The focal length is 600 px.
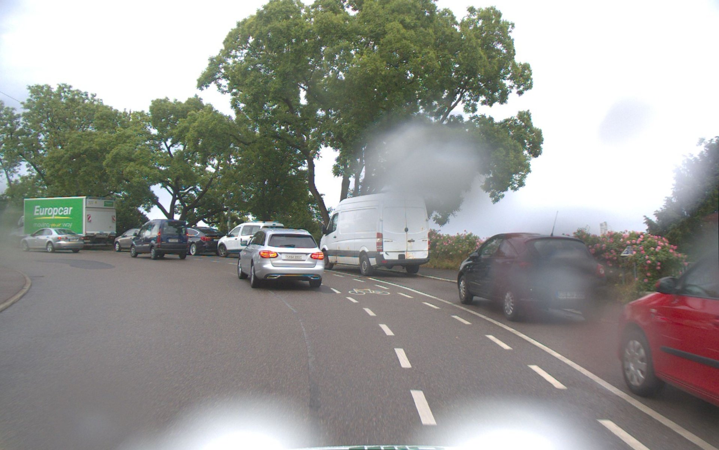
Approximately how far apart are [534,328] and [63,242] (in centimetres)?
3282

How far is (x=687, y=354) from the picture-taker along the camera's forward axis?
5.06 metres

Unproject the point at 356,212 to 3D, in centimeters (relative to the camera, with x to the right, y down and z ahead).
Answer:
(-32, -28, 2107)

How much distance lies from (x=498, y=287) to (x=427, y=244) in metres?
9.19

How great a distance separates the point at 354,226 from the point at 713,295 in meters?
16.5

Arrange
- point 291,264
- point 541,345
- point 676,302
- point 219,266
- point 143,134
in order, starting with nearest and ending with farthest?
point 676,302
point 541,345
point 291,264
point 219,266
point 143,134

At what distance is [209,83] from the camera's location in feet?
107

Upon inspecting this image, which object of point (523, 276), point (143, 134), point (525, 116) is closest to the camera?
point (523, 276)

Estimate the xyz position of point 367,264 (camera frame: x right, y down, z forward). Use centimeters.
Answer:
(8, 138, 2011)

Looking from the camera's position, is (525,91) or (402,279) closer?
(402,279)

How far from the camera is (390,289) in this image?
1549 centimetres

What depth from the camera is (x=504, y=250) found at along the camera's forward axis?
11208 millimetres

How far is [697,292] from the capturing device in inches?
201

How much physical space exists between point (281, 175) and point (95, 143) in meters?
15.7

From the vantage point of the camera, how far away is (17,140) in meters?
57.0

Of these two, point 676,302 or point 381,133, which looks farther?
point 381,133

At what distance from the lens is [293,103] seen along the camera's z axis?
34.1m

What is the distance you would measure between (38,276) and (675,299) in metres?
18.5

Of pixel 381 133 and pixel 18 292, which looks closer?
pixel 18 292

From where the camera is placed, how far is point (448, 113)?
2969 centimetres

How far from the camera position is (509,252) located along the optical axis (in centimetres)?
1126

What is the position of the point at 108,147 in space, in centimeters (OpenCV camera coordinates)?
(-1816, -500, 4279)

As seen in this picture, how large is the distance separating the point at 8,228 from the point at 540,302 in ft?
166
